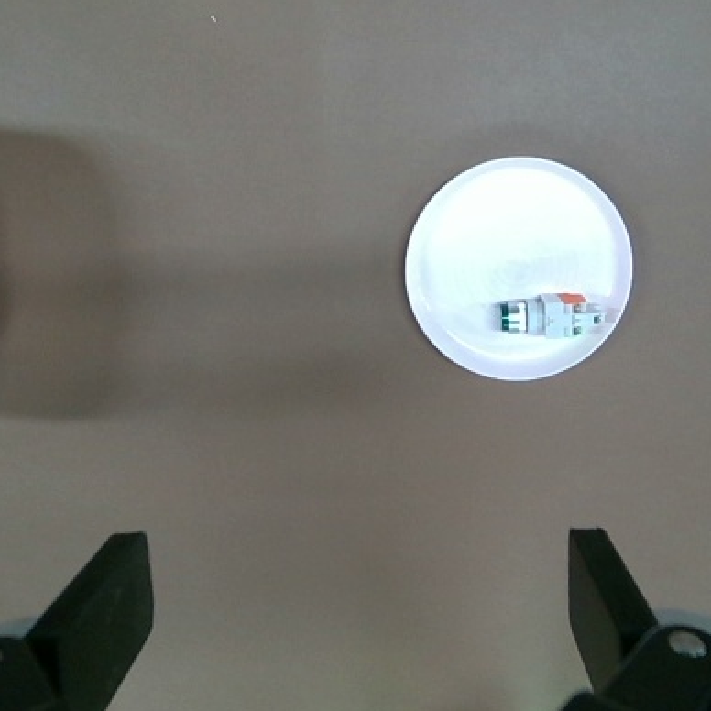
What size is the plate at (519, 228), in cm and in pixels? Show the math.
True size ≈ 18.4 cm
Edge pixels: (405, 269), (631, 269)
Apparent size = 631 - 405 = 226 px
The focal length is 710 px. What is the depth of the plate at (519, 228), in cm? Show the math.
Distance from the camera = focal length × true size / apparent size = 710 × 18.4 / 226 = 57.8 cm
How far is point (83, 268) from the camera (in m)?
0.610
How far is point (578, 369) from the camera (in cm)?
60.5
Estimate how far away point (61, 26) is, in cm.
57.5
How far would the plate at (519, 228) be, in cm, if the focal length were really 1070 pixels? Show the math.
Distance from the camera = focal length × true size / apparent size = 1070 × 18.4 / 226 = 87.1 cm
